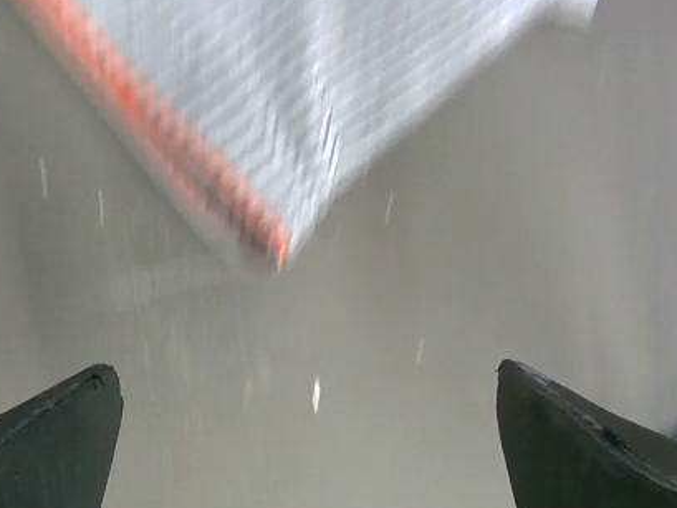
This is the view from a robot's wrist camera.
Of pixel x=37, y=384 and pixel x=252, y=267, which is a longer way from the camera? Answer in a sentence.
Comparing how far pixel x=37, y=384 and pixel x=252, y=267 are from the camera, the farther is pixel x=252, y=267.

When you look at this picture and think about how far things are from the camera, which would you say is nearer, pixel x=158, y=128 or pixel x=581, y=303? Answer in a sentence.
Of pixel x=158, y=128 and pixel x=581, y=303, the shallower in depth is pixel x=158, y=128.

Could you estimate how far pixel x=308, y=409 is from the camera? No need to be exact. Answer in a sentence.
Pixel x=308, y=409 sits 28 cm from the camera.

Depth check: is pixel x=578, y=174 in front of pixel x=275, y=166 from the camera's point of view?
No.

